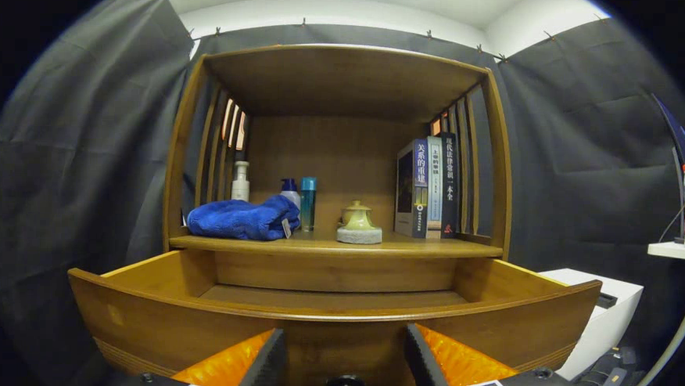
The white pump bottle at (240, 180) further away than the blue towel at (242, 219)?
Yes

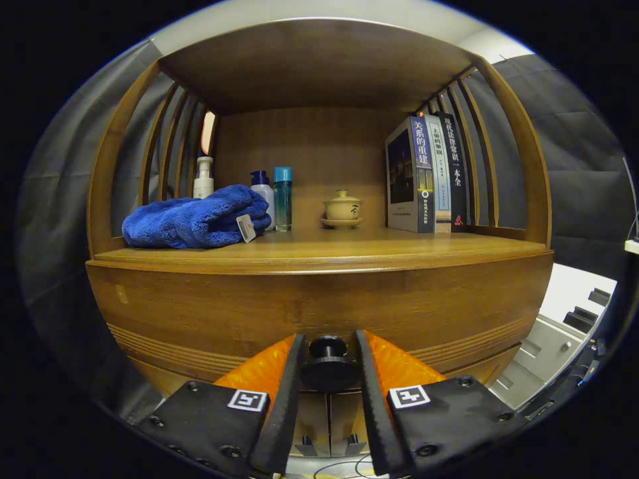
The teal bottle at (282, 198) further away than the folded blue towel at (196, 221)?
Yes

